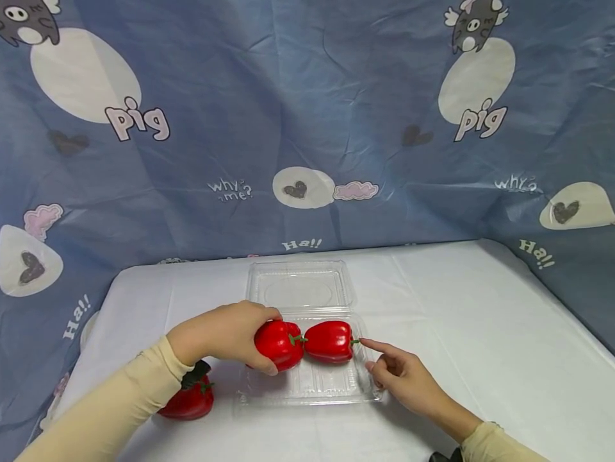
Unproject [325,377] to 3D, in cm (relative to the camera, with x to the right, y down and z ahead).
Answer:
(3.1, 29.0, 55.1)

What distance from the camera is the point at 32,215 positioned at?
18.56 inches

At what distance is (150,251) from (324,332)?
17.51 inches

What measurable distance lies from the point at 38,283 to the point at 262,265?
0.419 meters

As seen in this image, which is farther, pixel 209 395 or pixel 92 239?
pixel 92 239

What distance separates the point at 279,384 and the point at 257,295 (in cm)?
20.6

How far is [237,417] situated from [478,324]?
19.67 inches

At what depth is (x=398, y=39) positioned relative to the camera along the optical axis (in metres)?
0.443

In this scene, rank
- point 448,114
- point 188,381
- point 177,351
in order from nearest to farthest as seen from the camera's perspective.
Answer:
point 177,351 < point 188,381 < point 448,114

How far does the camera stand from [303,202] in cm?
63.9

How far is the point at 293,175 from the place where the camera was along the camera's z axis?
57.8 centimetres

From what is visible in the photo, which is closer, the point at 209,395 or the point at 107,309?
the point at 209,395

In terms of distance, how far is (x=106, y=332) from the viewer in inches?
23.43

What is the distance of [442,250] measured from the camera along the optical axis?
82.9 cm

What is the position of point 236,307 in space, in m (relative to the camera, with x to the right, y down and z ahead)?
(-0.099, 0.117, 0.419)

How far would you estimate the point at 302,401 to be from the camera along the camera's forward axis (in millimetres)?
518

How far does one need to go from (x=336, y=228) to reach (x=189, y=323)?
0.436 m

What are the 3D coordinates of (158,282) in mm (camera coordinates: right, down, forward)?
(-351, 133, 697)

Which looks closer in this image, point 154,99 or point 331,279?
point 154,99

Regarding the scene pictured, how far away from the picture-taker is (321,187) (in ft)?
1.940

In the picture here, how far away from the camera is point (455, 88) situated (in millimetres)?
514

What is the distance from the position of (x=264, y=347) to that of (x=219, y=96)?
1.339 feet

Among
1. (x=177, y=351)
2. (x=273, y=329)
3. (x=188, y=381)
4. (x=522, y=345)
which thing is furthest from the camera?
(x=522, y=345)
